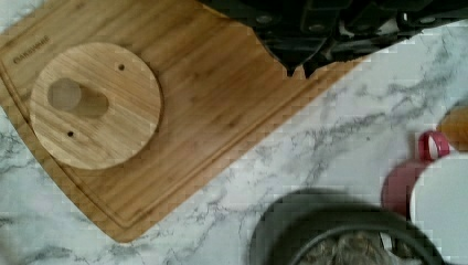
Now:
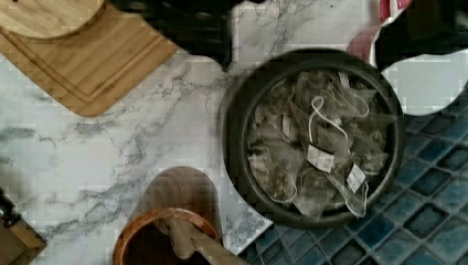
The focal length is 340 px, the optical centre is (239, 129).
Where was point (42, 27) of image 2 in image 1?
[91, 159]
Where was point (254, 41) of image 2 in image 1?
[290, 169]
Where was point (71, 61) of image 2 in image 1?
[114, 187]
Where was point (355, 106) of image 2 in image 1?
out of view
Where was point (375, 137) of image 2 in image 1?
out of view
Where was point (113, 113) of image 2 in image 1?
[147, 236]
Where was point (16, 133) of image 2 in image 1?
[53, 251]
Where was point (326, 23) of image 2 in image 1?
[362, 154]
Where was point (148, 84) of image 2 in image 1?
[184, 208]
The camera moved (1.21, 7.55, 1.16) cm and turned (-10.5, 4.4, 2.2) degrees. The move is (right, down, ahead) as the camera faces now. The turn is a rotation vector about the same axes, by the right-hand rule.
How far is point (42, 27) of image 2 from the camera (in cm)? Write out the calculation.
Same point in image 1: (91, 159)
Lens distortion: small
With the camera's turn undone = (91, 159) rotated by (10.5, -4.4, -2.2) degrees = (59, 103)
Parallax in y = 103 - 27 = 76 px
Pixels from centre = 103 - 129 = -26 px
Depth = (focal length * move down - pixels from centre * move ahead) / parallax = (340 * 7.55 - (-26) * 1.16) / 76 = (2567 - (-30.16)) / 76 = 2597.16 / 76 = 34.2 cm
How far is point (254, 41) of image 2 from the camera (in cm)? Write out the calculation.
Same point in image 1: (290, 169)
Lens distortion: small
With the camera's turn undone = (290, 169) rotated by (10.5, -4.4, -2.2) degrees = (264, 105)
Parallax in y = 105 - 41 = 64 px
Pixels from centre = 105 - 129 = -24 px
Depth = (focal length * move down - pixels from centre * move ahead) / parallax = (340 * 7.55 - (-24) * 1.16) / 64 = (2567 - (-27.84)) / 64 = 2594.84 / 64 = 40.5 cm
